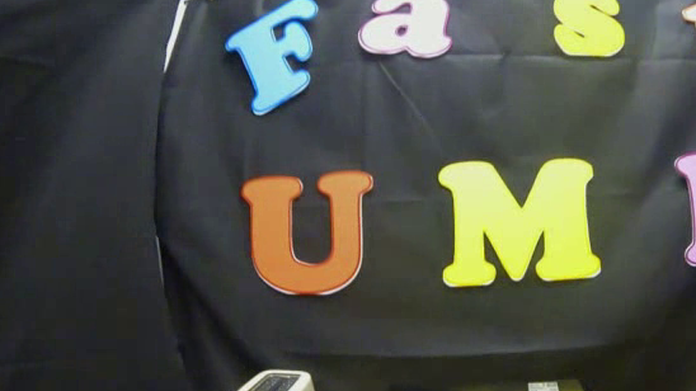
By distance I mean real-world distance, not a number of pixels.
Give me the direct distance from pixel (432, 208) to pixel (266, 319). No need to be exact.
Roughly 0.46 m.
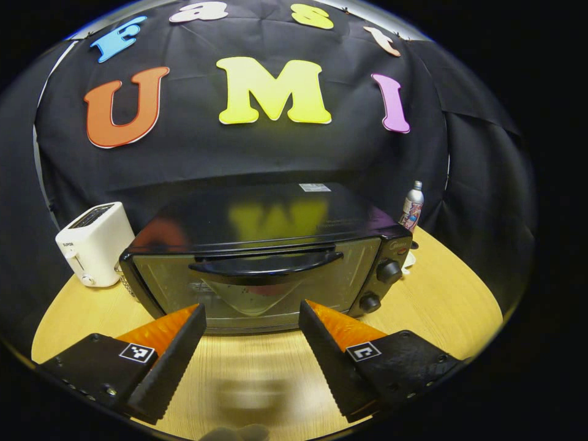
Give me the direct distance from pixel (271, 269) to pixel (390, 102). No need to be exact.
Roughly 0.78 m.
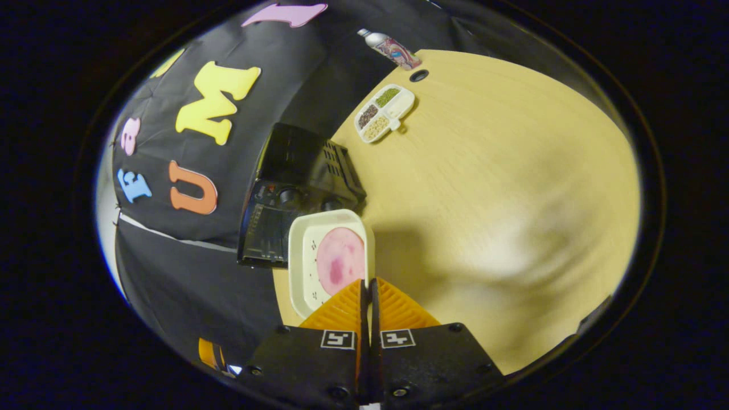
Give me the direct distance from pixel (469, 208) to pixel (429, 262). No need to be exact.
Roughly 0.09 m.
